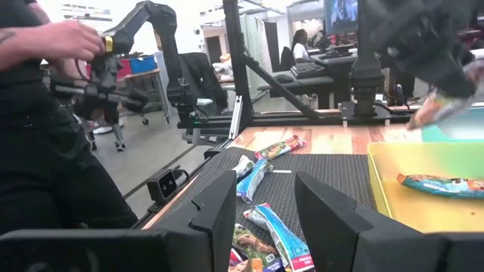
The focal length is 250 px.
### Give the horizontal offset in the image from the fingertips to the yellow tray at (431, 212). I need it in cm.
25 centimeters right

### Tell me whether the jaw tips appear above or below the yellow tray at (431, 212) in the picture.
above

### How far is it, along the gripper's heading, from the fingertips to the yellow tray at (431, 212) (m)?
approx. 0.18 meters

